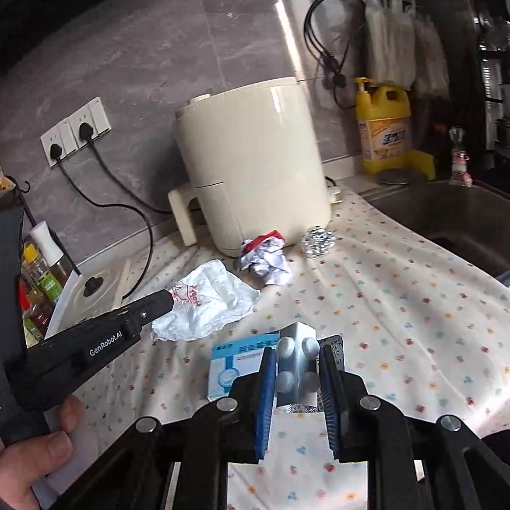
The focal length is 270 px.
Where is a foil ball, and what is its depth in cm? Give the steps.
Location: (318, 242)
Edge pixels: (304, 236), (330, 250)
Size in pixels = √((330 − 304)² + (250 − 236)²) = 30 px
Physical size ≈ 4.2 cm
Distance from the camera = focal length × physical size / size in pixels = 270 × 4.2 / 30 = 37.8 cm
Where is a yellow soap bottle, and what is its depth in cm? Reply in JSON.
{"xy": [383, 128], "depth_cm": 51.5}
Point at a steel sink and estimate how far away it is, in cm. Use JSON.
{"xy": [470, 229], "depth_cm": 52.1}
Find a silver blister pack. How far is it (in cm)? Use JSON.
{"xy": [297, 374], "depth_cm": 11.4}
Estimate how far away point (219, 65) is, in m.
0.404
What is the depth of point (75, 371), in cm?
8.4
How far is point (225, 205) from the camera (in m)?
0.358
